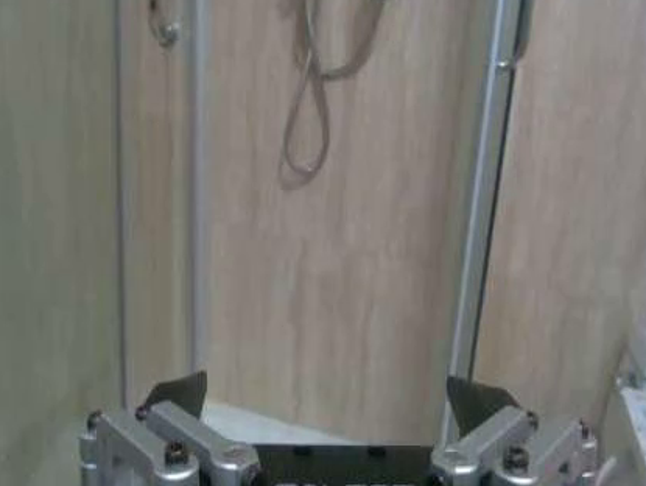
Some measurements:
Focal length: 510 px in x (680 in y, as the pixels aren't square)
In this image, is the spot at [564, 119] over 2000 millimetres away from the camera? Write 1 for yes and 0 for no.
0
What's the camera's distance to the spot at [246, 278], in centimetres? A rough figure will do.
142
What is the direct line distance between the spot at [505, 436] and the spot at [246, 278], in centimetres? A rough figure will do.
131
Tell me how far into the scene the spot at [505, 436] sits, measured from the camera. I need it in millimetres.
147
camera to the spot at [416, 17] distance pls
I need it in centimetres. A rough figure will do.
125
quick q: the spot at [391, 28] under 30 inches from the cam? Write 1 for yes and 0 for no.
0
